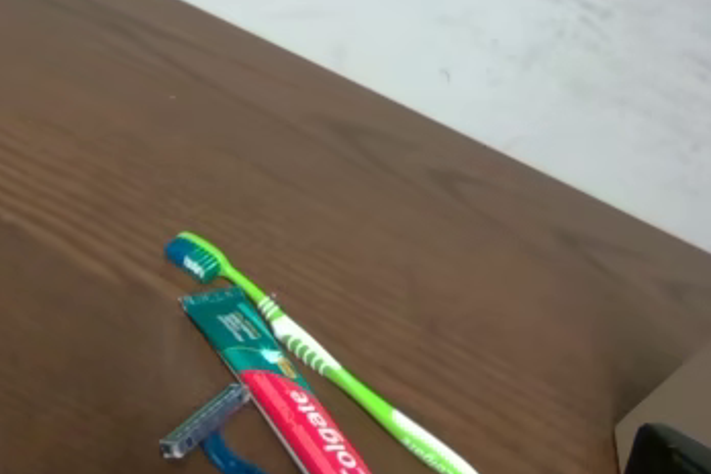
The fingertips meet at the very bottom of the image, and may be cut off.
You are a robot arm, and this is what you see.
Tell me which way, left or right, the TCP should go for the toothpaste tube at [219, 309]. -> Left.
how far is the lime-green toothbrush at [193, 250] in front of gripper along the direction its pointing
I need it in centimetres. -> 22.7 centimetres.
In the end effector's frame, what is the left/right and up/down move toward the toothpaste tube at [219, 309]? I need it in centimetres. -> Left 3.5 centimetres and down 9.7 centimetres.
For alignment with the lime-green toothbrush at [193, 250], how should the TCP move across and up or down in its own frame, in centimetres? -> Left 5.1 centimetres and down 8.6 centimetres.
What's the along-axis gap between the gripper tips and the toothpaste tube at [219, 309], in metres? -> 0.189 metres.
